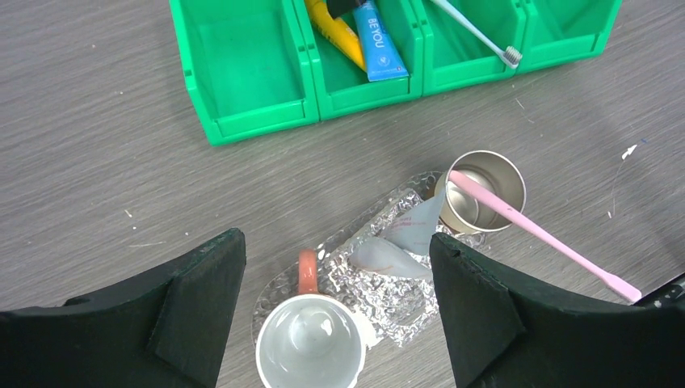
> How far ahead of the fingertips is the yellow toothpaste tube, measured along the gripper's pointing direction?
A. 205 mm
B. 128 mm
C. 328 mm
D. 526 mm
C
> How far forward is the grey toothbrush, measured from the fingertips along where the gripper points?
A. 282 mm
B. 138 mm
A
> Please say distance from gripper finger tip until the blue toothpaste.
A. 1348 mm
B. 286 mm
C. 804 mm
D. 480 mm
B
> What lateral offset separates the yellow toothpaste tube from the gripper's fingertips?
Left: 7 mm
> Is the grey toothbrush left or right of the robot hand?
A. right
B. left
A
